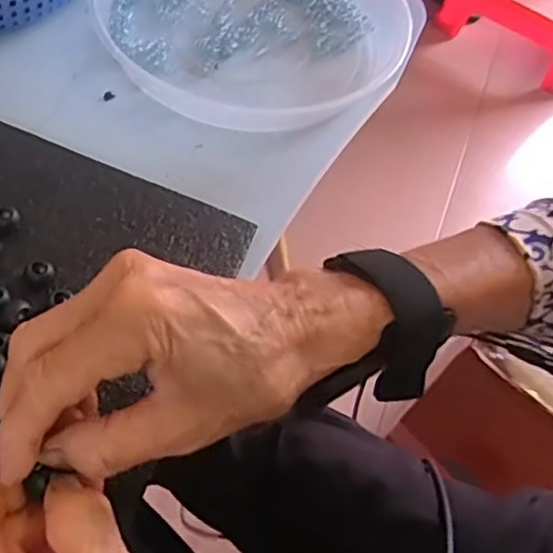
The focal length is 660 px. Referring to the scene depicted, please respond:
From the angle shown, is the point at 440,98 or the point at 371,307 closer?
the point at 371,307

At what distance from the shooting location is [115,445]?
25.4cm

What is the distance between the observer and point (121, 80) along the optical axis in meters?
0.439

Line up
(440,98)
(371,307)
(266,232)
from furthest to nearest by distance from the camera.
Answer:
(440,98)
(266,232)
(371,307)

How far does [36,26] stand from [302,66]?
20.0cm

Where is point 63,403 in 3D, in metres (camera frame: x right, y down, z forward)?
(-0.078, 0.044, 0.244)

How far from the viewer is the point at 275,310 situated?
267 mm

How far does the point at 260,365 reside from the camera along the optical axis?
0.837ft

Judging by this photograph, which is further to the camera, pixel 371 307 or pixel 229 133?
pixel 229 133

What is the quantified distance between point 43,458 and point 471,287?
7.29 inches

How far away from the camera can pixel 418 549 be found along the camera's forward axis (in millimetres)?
467

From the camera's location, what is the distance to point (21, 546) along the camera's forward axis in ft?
0.863

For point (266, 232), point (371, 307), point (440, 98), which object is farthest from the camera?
point (440, 98)

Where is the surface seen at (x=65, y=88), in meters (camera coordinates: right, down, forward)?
(-0.148, -0.131, 0.427)

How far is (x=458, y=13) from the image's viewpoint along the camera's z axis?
1824 millimetres

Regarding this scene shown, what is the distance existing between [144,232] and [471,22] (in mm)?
1709

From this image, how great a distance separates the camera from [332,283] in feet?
0.944

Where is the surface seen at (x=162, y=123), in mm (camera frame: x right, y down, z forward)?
(-78, -104, 426)

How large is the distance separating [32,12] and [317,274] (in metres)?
0.297

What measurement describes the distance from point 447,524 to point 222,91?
1.035 ft

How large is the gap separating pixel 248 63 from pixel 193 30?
5.4 centimetres

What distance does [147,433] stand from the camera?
0.835ft
